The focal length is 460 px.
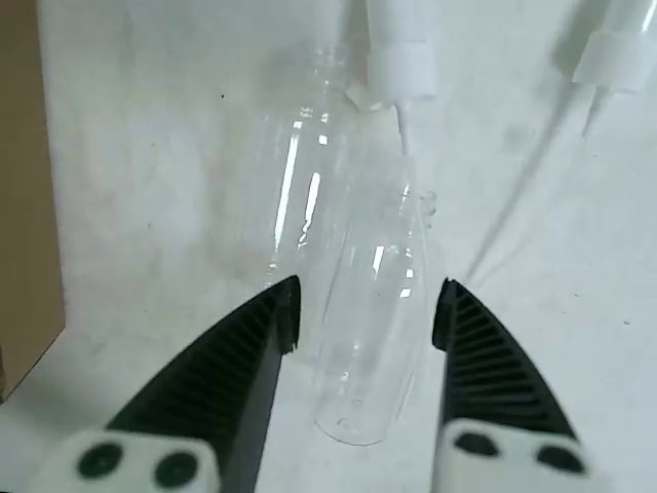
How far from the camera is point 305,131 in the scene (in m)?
0.177

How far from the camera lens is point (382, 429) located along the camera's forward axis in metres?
0.243

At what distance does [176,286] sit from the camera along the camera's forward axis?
0.693 feet

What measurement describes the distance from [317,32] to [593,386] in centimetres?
20.6

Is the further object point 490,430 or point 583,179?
point 583,179

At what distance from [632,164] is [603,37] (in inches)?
1.99

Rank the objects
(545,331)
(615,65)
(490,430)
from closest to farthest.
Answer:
(490,430) → (615,65) → (545,331)

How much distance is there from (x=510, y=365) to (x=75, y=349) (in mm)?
210

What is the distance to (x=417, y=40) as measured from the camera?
0.154m

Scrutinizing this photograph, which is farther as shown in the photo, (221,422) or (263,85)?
(263,85)

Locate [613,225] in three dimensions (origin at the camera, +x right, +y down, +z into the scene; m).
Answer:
(0.112, -0.009, 0.189)

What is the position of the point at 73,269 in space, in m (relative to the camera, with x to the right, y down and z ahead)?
(-0.119, 0.010, 0.209)

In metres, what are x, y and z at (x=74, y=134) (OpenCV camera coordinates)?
(-0.104, -0.045, 0.184)

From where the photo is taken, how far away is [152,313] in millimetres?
217

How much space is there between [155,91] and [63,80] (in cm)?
3.6

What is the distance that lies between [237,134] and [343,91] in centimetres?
4.4

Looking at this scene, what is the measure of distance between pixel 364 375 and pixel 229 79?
0.148 meters

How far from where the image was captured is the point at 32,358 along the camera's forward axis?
7.58 inches

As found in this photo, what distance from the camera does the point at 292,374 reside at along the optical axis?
23.2 centimetres

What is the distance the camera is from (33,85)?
170mm

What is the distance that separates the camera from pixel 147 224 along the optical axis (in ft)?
0.654

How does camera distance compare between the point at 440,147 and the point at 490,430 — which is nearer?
the point at 490,430

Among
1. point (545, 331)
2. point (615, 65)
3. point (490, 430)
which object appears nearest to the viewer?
point (490, 430)
